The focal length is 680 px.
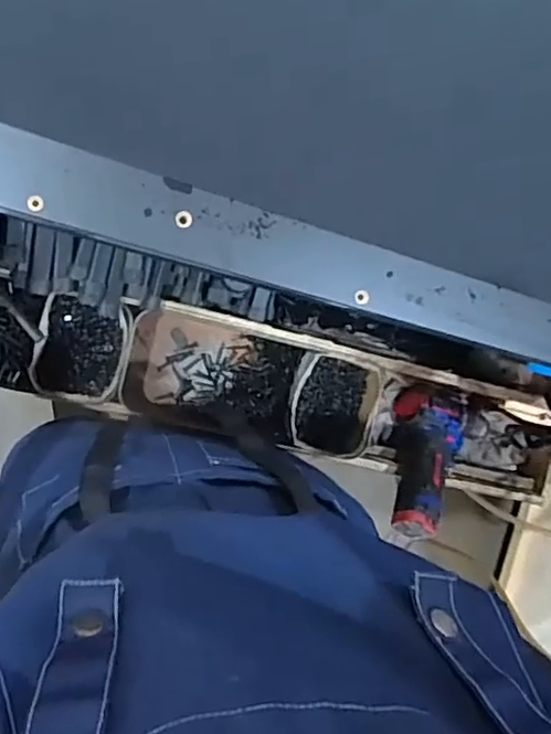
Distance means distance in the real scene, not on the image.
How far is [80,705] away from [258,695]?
0.069m

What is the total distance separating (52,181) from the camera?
479mm

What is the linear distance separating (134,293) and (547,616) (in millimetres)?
1222

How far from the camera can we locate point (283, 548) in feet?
1.258

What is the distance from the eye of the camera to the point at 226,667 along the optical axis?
0.927ft

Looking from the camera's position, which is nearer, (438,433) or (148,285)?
(148,285)

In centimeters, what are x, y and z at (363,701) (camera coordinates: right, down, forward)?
(3.4, 13.1, 27.5)

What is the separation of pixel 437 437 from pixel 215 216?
0.522 metres

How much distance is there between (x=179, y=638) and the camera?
301mm

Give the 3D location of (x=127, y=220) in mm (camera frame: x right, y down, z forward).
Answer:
(-112, -110, 496)

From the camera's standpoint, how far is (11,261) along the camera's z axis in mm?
701

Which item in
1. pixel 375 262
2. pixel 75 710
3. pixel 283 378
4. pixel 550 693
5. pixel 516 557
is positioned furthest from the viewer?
pixel 516 557

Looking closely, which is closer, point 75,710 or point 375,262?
point 75,710

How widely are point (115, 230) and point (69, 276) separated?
0.245 m

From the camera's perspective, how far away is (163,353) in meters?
0.853

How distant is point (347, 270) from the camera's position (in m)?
0.537

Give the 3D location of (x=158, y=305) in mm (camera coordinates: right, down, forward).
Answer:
(-135, -71, 762)

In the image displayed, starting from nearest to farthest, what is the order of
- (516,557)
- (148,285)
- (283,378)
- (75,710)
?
(75,710) < (148,285) < (283,378) < (516,557)

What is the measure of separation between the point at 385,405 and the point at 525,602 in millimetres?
832

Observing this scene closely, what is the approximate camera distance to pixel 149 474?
512mm

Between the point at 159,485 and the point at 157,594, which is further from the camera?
the point at 159,485

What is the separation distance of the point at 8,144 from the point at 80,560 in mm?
299

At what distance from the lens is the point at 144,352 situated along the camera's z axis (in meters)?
0.843
